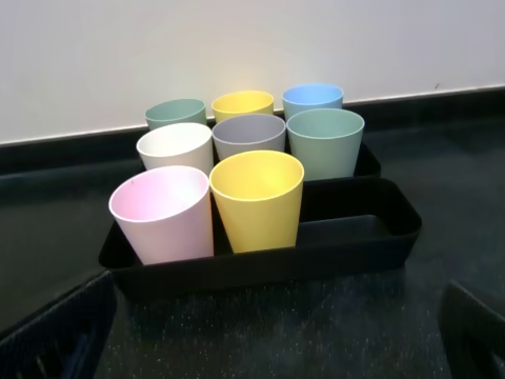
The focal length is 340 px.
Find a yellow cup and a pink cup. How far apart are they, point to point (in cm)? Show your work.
Yellow cup: at (258, 177), depth ≈ 29.1 cm
Pink cup: at (159, 201), depth ≈ 28.3 cm
Gap across the image ≈ 8.4 cm
Depth gap = 29.1 − 28.3 = 0.8 cm
Total distance = √(gap across the image² + depth gap²) = √(8.4² + 0.8²) = 8.4 cm
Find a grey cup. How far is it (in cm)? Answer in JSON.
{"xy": [250, 132], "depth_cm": 36.4}
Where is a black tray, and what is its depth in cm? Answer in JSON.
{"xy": [361, 219], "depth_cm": 33.4}
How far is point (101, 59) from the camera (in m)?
0.429
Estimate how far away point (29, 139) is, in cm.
47.1
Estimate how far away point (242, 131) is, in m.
0.362
